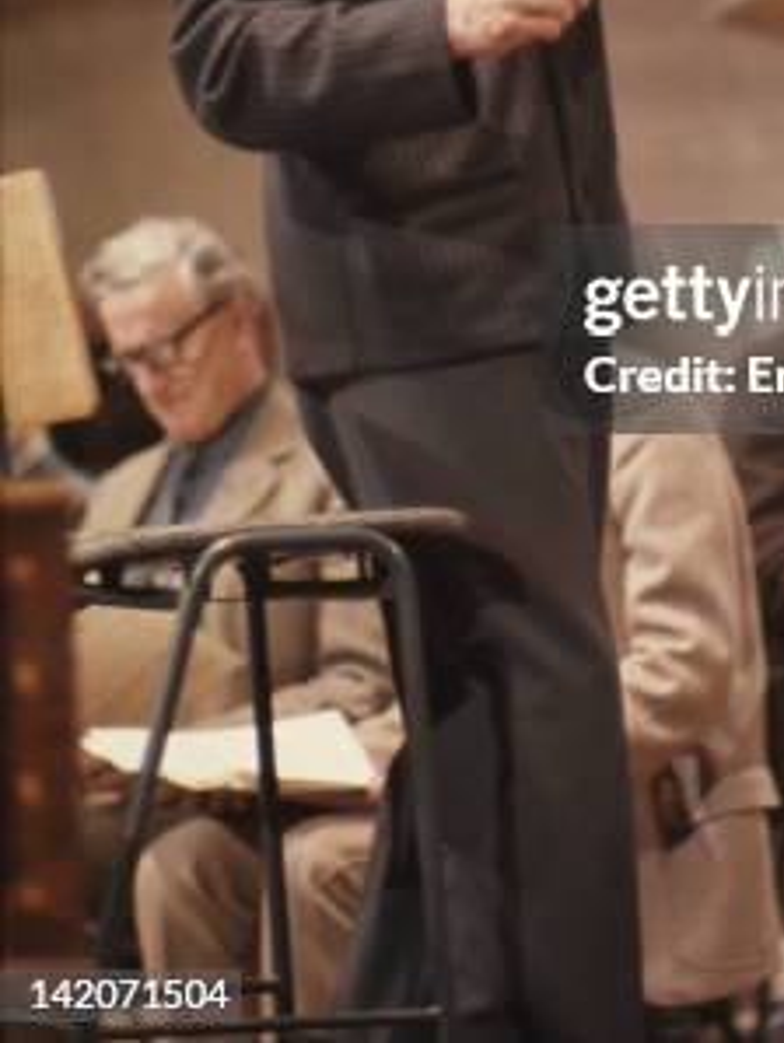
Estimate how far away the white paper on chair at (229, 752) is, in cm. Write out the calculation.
Edge pixels: (84, 756), (372, 756)
Real span ≈ 33.2 cm
Span in the image = 372 - 84 = 288 px
Focal length ≈ 6950 px
Depth = focal length × real span / span in the image = 6950 × 33.2 / 288 = 801.2 cm
